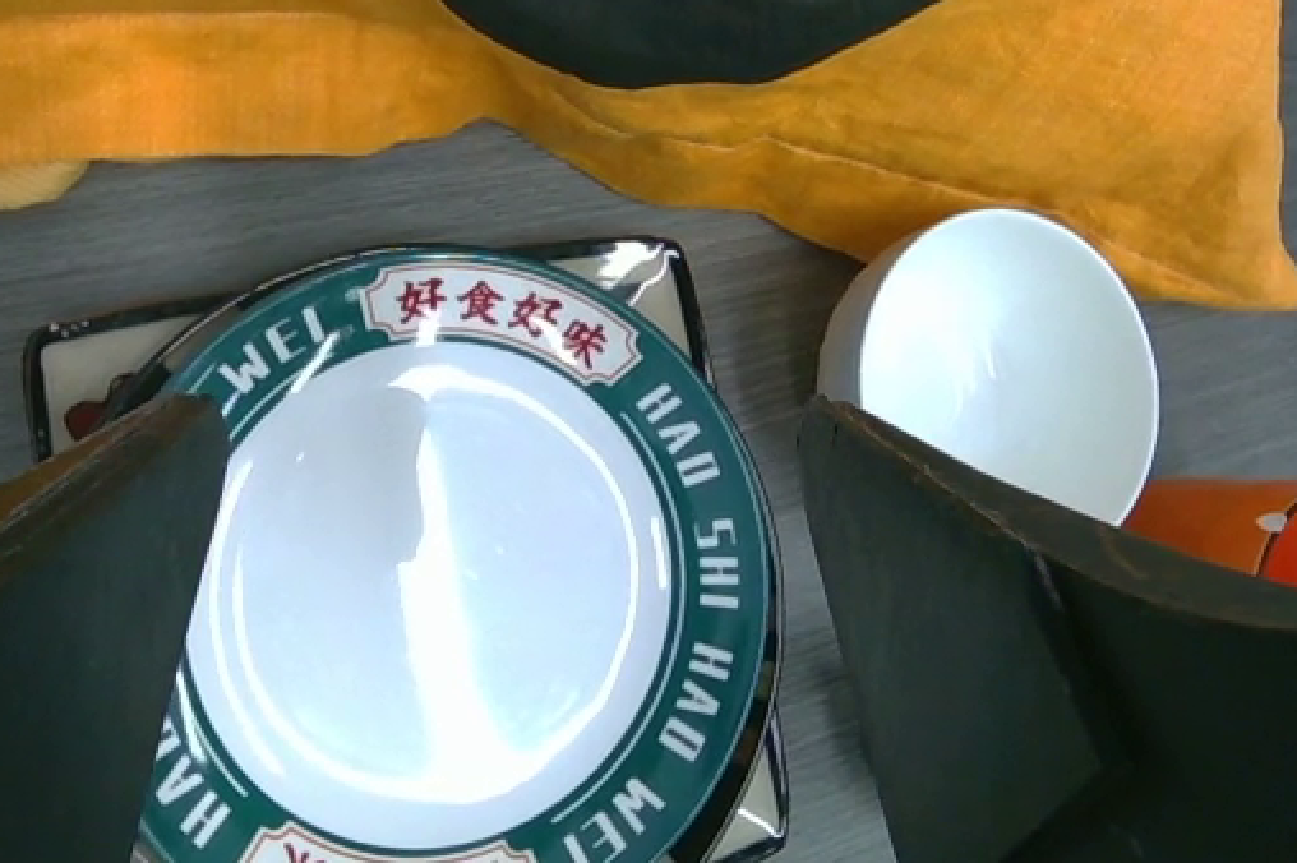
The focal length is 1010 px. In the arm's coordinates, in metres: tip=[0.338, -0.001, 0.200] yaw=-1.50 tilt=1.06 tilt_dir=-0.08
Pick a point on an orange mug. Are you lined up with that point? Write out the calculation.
Orange mug: at (1262, 527)
Going straight down, the gripper lands at: (375, 441)
Error right in the picture ≈ 0.283 m
Error up in the picture ≈ -0.028 m
Picture right, in the arm's axes = (cos(yaw), sin(yaw)) = (cos(-1.50), sin(-1.50)) = (0.071, -0.997)
Picture up, in the arm's axes = (-sin(yaw), cos(yaw)) = (0.997, 0.071)
Move = error right × picture right + error up × picture up = 0.283 × (0.071, -0.997) + (-0.028) × (0.997, 0.071) = (-0.008, -0.284) m
New position = tip + move = (0.338, -0.001) + (-0.008, -0.284) = (0.330, -0.285) m
Length of the move = √((-0.008)² + (-0.284)²) = 0.284 m
Lined up (within 0.02 m)? 0.284 ≥ 0.02, so no
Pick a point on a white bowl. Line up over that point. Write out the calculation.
White bowl: at (991, 335)
Going straight down, the gripper lands at: (375, 441)
Error right in the picture ≈ 0.225 m
Error up in the picture ≈ 0.039 m
Picture right, in the arm's axes = (cos(yaw), sin(yaw)) = (cos(-1.50), sin(-1.50)) = (0.071, -0.997)
Picture up, in the arm's axes = (-sin(yaw), cos(yaw)) = (0.997, 0.071)
Move = error right × picture right + error up × picture up = 0.225 × (0.071, -0.997) + 0.039 × (0.997, 0.071) = (0.055, -0.222) m
New position = tip + move = (0.338, -0.001) + (0.055, -0.222) = (0.393, -0.223) m
Length of the move = √(0.055² + (-0.222)²) = 0.229 m
Lined up already (within 0.02 m)? 0.229 ≥ 0.02, so no
